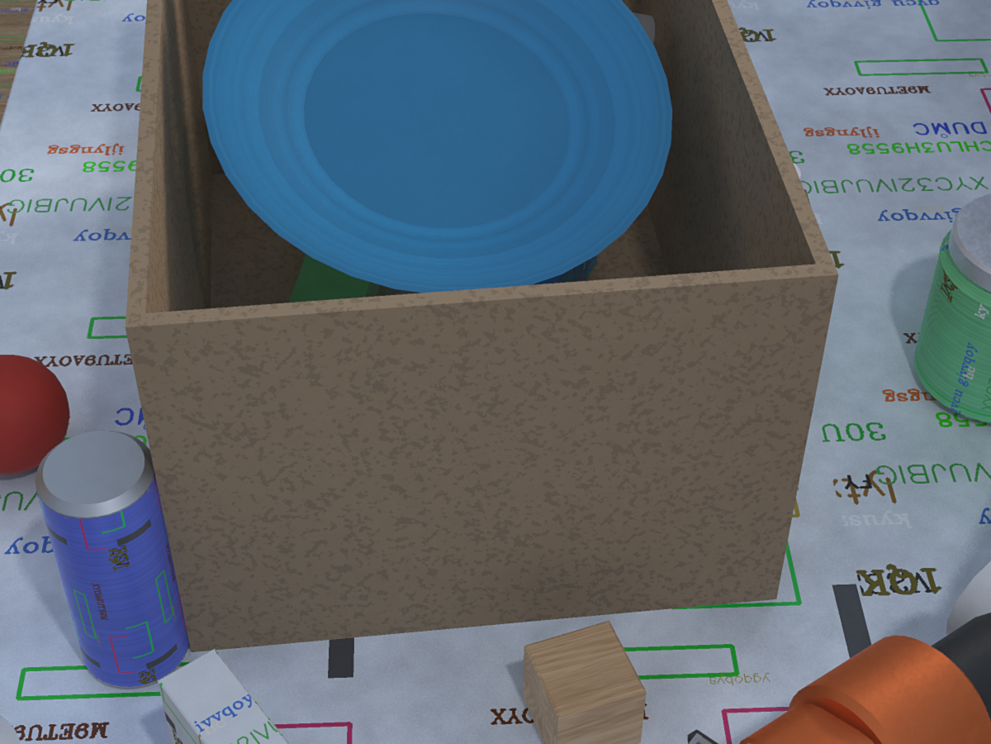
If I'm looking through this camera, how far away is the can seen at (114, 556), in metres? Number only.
0.747
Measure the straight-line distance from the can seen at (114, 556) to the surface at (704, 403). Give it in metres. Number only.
0.275
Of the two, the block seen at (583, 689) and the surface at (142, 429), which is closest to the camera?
block seen at (583, 689)
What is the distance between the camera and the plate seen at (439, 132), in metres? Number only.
0.856
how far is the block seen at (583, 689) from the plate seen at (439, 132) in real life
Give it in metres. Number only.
0.292
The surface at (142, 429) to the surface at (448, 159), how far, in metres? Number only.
0.247
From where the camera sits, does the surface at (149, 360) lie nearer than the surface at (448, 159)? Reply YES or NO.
YES
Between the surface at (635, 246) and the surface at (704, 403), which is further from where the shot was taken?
surface at (635, 246)
